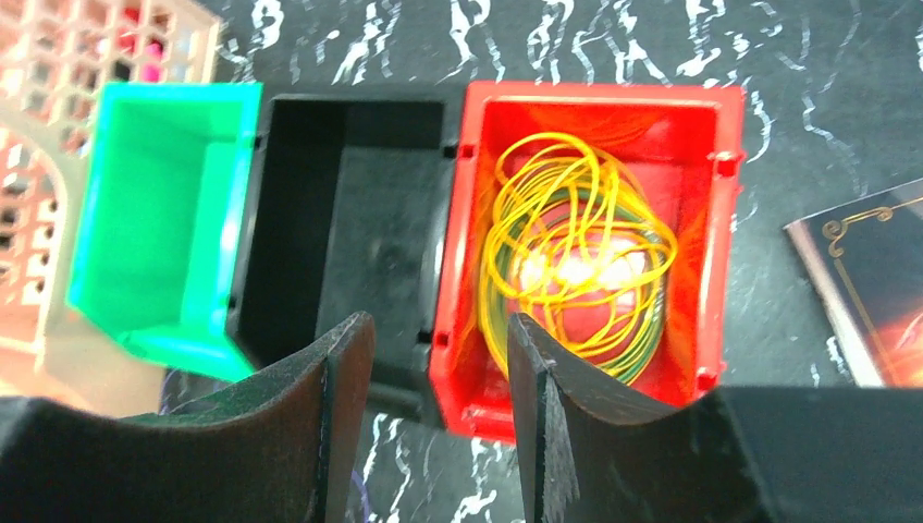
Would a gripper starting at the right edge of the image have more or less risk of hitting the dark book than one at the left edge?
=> More.
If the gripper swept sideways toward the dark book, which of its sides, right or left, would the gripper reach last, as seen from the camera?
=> Right.
